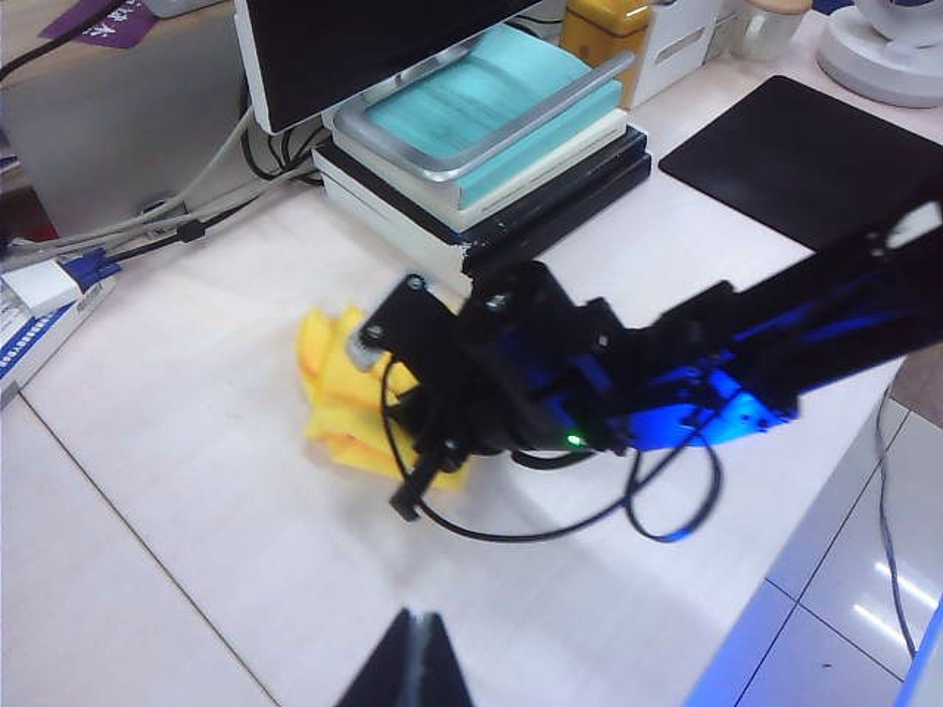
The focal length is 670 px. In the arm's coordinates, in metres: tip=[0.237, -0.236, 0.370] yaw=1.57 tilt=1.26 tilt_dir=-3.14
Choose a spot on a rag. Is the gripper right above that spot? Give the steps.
Rag: pixel (336, 395)
Going straight down, the gripper lands: below the image
Offset right in the image ≈ -0.101 m
Offset up in the image ≈ 0.281 m
Image right, in the arm's axes = (cos(yaw), sin(yaw)) = (cos(1.57), sin(1.57)) = (0.001, 1.000)
Image up, in the arm's axes = (-sin(yaw), cos(yaw)) = (-1.000, 0.001)
Move = offset right × image right + offset up × image up = -0.101 × (0.001, 1.000) + 0.281 × (-1.000, 0.001) = (-0.281, -0.101) m
New position = tip + move = (0.237, -0.236) + (-0.281, -0.101) = (-0.044, -0.337) m
Distance to move = √((-0.281)² + (-0.101)²) = 0.299 m
Lined up (within 0.02 m)? 0.299 ≥ 0.02, so no
